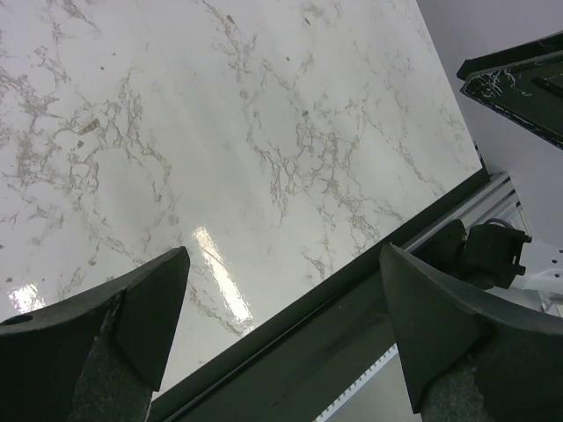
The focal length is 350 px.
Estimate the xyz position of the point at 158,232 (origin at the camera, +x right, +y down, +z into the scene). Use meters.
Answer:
(-0.147, 0.023, 0.395)

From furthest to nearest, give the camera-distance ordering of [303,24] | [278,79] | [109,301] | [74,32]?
[303,24]
[278,79]
[74,32]
[109,301]

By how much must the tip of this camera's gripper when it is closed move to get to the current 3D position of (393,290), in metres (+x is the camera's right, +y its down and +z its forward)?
(0.044, 0.012, -0.014)

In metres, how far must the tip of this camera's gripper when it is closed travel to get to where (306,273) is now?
0.338

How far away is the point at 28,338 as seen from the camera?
2.30 inches

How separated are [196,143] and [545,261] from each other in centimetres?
47.0

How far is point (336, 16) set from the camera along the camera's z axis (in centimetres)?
55.7

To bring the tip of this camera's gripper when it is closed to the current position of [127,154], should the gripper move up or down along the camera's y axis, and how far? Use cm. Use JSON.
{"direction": "up", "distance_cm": 8.5}

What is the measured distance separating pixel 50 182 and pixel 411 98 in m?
0.567

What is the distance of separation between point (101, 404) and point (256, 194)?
382 millimetres

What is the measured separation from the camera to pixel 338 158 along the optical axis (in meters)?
0.527

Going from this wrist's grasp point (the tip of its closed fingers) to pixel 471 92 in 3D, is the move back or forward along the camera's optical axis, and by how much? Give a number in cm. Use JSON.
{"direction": "forward", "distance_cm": 5.8}

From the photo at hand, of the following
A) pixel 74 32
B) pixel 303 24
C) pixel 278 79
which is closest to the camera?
pixel 74 32

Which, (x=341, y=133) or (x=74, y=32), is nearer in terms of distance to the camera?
(x=74, y=32)

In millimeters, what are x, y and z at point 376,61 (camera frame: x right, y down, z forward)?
(154, -260, 589)

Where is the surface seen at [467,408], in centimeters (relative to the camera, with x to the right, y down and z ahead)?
(4.2, 4.6, 7.9)

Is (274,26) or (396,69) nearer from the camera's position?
(274,26)

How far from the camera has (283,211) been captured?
474mm

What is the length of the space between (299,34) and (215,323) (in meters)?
0.429

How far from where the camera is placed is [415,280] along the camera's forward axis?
11.2cm

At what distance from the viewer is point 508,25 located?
61.3 centimetres

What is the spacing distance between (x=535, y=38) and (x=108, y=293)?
0.766 meters

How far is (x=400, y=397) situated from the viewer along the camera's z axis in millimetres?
535

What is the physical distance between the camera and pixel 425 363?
0.339ft

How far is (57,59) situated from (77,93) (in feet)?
0.132

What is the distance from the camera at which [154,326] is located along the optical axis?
112mm
